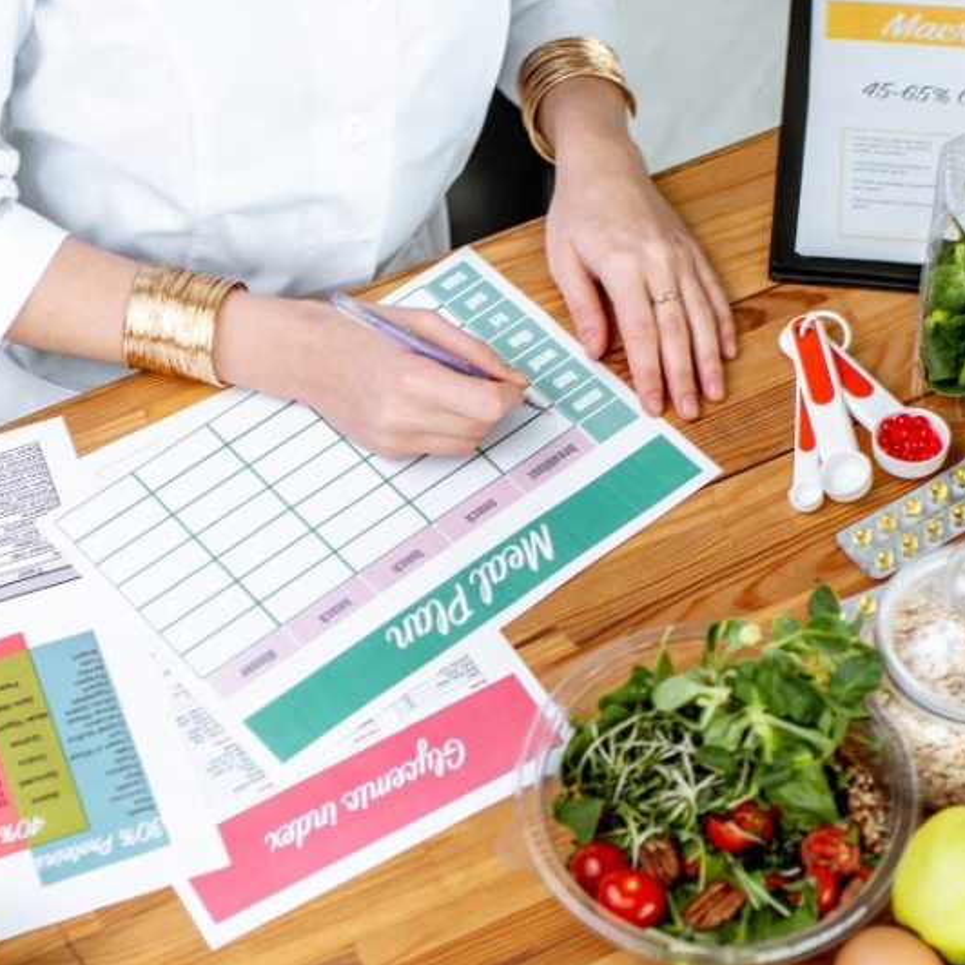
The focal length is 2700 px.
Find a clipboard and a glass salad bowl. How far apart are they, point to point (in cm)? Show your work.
Clipboard: pixel (799, 133), depth ≈ 151.2 cm
Glass salad bowl: pixel (760, 867), depth ≈ 121.4 cm
Difference in the image plane ≈ 39.2 cm
Depth difference = 151.2 - 121.4 = 29.8 cm
Straight-line distance = sqrt(difference in the image plane^2 + depth difference^2) = sqrt(39.2^2 + 29.8^2) = 49.2 cm
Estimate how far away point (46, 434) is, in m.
1.433
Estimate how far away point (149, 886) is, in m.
1.280
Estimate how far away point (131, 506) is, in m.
1.397
